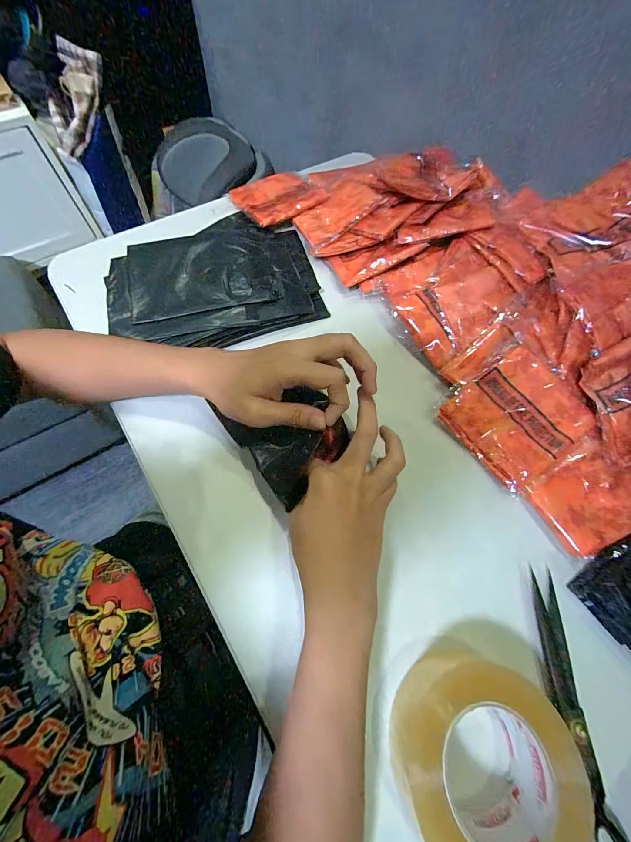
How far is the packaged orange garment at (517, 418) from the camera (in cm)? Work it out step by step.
Edge pixels: (469, 451), (566, 380)
Real size ≈ 13.5 cm
Apparent size = √((566 - 469)² + (451 - 380)²) = 120 px
Focal length ≈ 320 px
Distance = focal length × real size / apparent size = 320 × 13.5 / 120 = 36.0 cm
